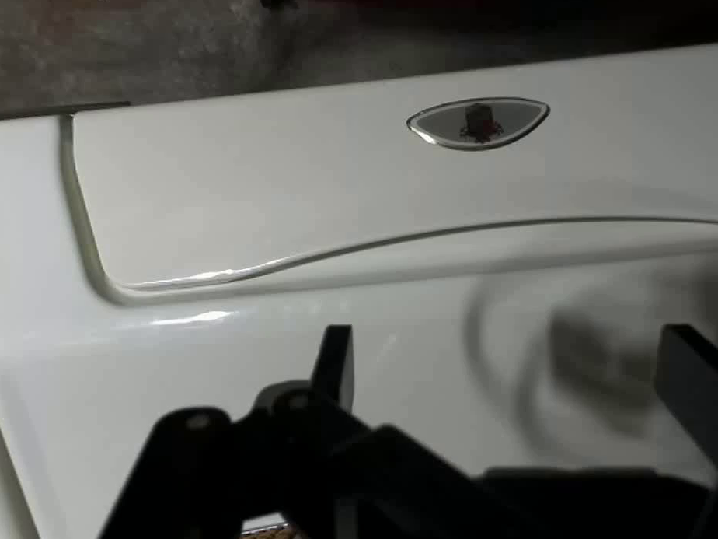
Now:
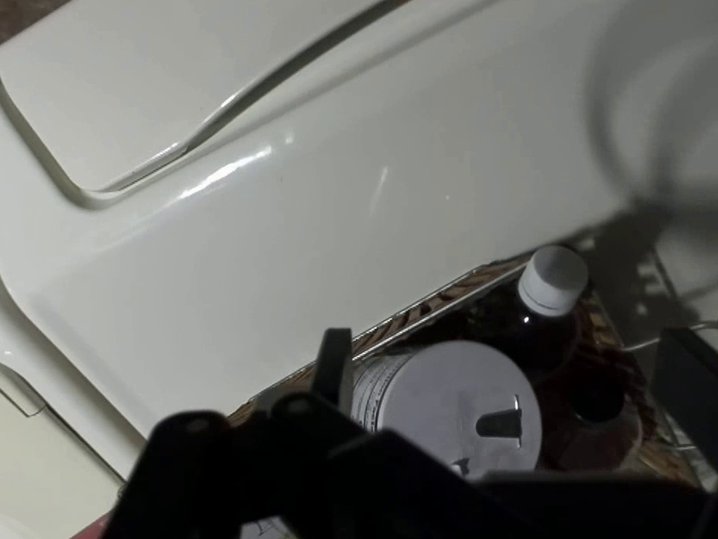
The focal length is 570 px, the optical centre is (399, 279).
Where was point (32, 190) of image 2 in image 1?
[55, 259]
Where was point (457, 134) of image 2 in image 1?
[497, 362]
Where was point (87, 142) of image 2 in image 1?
[136, 236]
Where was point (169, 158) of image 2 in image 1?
[215, 281]
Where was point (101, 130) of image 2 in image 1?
[156, 230]
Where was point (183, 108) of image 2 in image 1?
[250, 244]
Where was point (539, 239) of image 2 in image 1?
hidden
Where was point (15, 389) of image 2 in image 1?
out of view
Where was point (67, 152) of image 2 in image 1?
[111, 237]
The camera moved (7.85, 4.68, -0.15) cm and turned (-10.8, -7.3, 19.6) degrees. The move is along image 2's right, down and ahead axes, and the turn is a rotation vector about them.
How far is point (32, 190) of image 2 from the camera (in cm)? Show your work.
Match in image 1: (55, 259)
Lens distortion: small
Corrected for the turn = (55, 259) rotated by (10.8, 7.3, -19.6) degrees = (139, 256)
Shift in x = 139 − 32 = 107 px
Pixels from centre = 139 − 399 = -260 px
Depth = (focal length × move right − pixels from centre × move ahead) ÷ shift = (570 × 7.85 − (-260) × (-0.15)) ÷ 107 = (4474.5 − 39) ÷ 107 = 4435.5 ÷ 107 = 41.5 cm
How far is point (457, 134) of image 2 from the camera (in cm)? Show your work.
Match in image 1: (497, 362)
Lens distortion: small
Corrected for the turn = (497, 362) rotated by (10.8, 7.3, -19.6) degrees = (577, 206)
Shift in x = 577 − 457 = 120 px
Pixels from centre = 577 − 399 = 178 px
Depth = (focal length × move right − pixels from centre × move ahead) ÷ shift = (570 × 7.85 − 178 × (-0.15)) ÷ 120 = (4474.5 − (-26.7)) ÷ 120 = 4501.2 ÷ 120 = 37.5 cm
